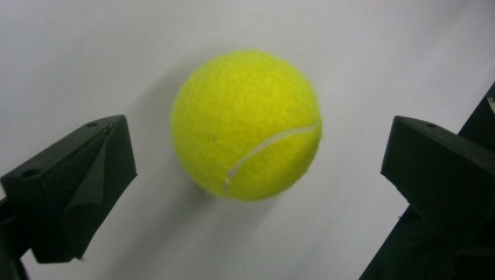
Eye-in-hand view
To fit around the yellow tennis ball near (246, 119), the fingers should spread 5.9 cm.
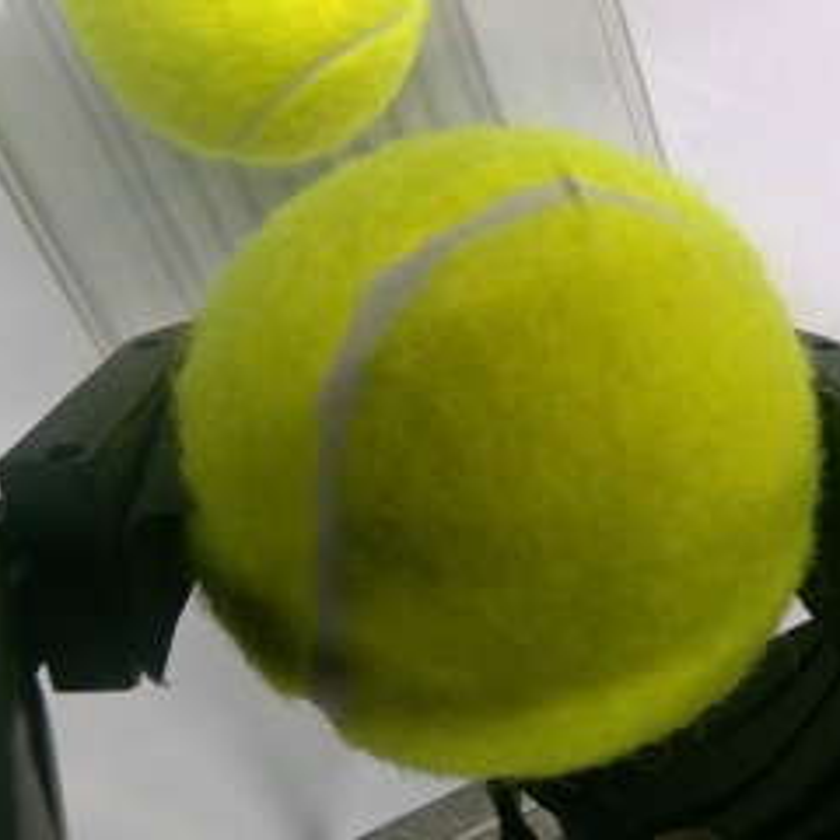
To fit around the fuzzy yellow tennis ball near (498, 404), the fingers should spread 5.4 cm.
